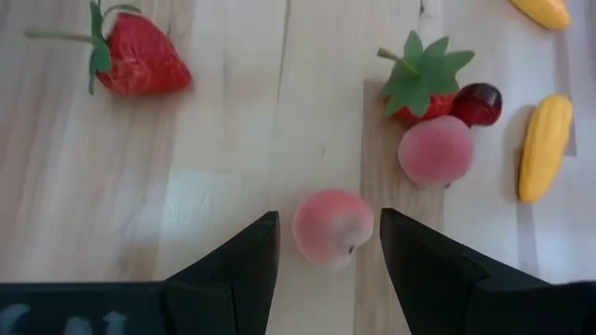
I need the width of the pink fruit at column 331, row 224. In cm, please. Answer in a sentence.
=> I'd estimate 3.3 cm.
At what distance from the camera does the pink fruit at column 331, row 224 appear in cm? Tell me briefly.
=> 11.8 cm.
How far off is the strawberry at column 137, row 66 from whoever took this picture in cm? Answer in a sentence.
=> It's about 11.2 cm away.
